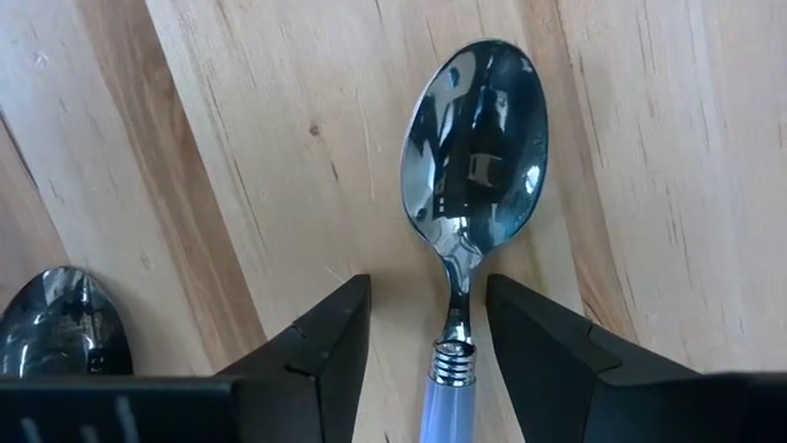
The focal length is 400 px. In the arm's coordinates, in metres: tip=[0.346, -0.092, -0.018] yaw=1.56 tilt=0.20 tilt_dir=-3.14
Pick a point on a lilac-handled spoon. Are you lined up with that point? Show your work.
Lilac-handled spoon: pixel (474, 209)
Going straight down, the gripper lands at: (432, 294)
Gap right in the picture ≈ 0.008 m
Gap up in the picture ≈ 0.025 m
Picture right, in the arm's axes = (cos(yaw), sin(yaw)) = (cos(1.56), sin(1.56)) = (0.011, 1.000)
Picture up, in the arm's axes = (-sin(yaw), cos(yaw)) = (-1.000, 0.011)
Move = gap right × picture right + gap up × picture up = 0.008 × (0.011, 1.000) + 0.025 × (-1.000, 0.011) = (-0.025, 0.008) m
New position = tip + move = (0.346, -0.092) + (-0.025, 0.008) = (0.321, -0.084) m
Distance to move = √((-0.025)² + 0.008²) = 0.026 m
Lined up (within 0.02 m)? 0.026 ≥ 0.02, so no
